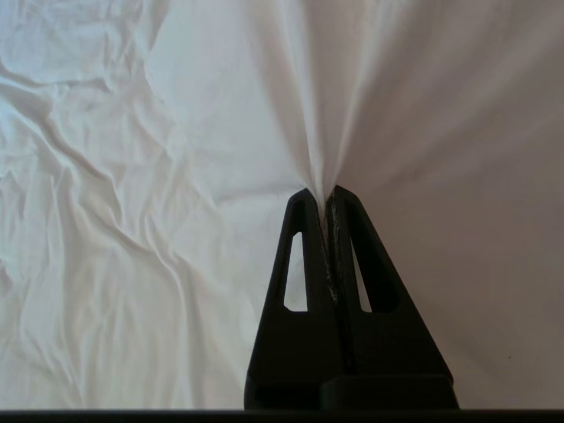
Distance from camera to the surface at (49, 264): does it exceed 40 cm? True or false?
True.
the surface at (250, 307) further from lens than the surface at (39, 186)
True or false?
False.
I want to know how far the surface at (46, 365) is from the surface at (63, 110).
Approximately 35.2 cm.
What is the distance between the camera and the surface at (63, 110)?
Close to 56.4 cm.
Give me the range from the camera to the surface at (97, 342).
45.7 cm.
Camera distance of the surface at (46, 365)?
Estimated at 47.8 cm.
